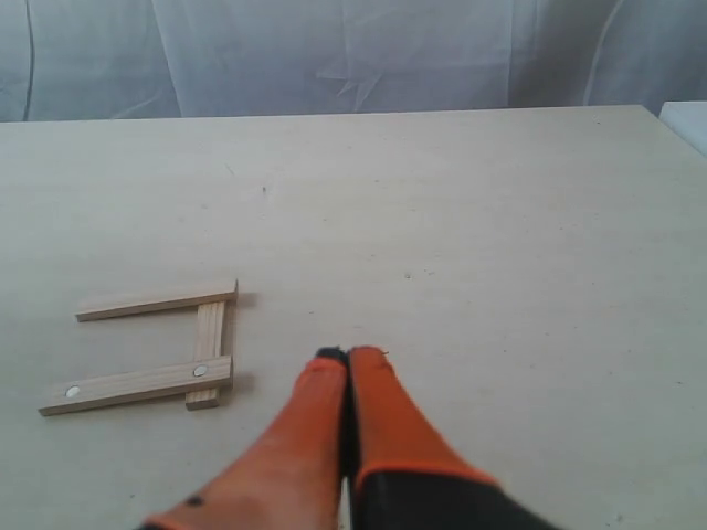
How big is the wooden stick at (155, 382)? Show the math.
Physical size ≈ 11.0 cm
Edge pixels: (46, 400), (231, 370)
Size in the image = √((231 - 46)² + (400 - 370)²) = 187 px
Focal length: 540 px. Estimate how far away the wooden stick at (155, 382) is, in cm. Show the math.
Depth = focal length × physical size / size in the image = 540 × 11.0 / 187 = 31.8 cm
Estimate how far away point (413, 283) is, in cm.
41.2
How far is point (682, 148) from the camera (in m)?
0.575
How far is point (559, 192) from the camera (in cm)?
51.2
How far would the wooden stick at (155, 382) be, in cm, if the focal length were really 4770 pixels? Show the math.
Depth = focal length × physical size / size in the image = 4770 × 11.0 / 187 = 280.6 cm
